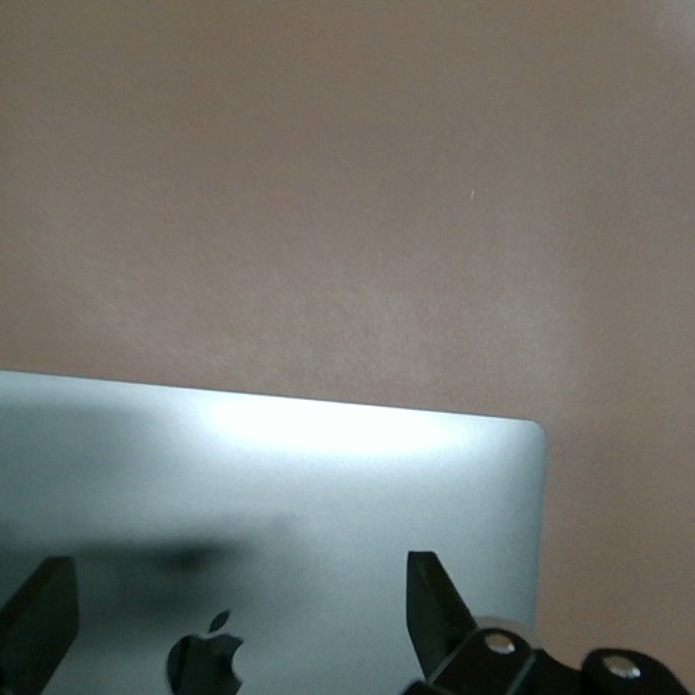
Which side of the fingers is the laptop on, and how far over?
Right by 0.6 centimetres.
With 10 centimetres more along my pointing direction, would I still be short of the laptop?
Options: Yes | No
No
